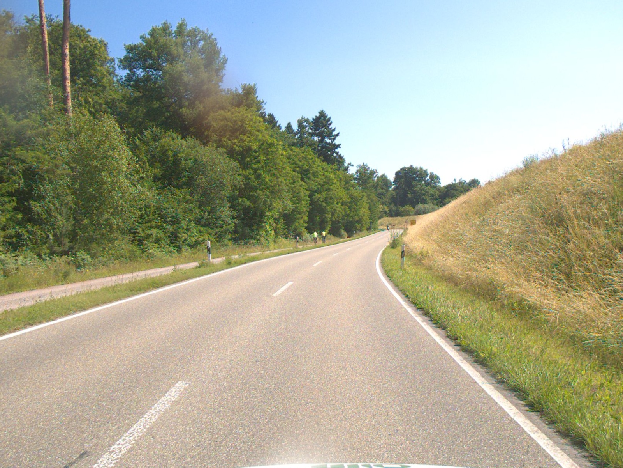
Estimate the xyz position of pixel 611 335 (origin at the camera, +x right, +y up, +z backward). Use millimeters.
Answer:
(3760, -1206, -7792)

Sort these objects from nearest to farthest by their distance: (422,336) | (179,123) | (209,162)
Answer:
(422,336) → (209,162) → (179,123)

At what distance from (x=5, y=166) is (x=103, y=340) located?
1874 centimetres

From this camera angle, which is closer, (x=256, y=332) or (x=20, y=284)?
(x=256, y=332)

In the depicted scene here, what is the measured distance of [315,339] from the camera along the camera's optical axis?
29.4 ft

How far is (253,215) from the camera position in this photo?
202ft

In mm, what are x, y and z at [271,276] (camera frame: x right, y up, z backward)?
(-1301, -1341, -20730)

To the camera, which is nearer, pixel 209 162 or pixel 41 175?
pixel 41 175

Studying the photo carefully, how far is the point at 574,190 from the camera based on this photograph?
59.6ft

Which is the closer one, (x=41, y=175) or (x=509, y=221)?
(x=509, y=221)

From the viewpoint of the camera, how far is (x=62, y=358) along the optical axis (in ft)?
24.4

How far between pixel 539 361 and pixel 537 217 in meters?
14.0

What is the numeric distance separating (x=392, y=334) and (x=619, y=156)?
38.0 feet

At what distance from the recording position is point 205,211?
50366 mm

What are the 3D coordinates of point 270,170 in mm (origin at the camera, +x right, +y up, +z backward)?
(-3857, 5620, -58765)

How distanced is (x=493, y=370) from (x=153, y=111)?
71.5m

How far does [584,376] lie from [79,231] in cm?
2804

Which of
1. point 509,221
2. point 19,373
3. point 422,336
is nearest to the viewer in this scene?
point 19,373

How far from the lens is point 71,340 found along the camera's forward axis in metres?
8.63

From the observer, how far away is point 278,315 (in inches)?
456

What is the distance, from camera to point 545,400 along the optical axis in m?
5.67

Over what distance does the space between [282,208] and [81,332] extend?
60703 millimetres

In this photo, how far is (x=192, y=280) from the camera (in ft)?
60.5
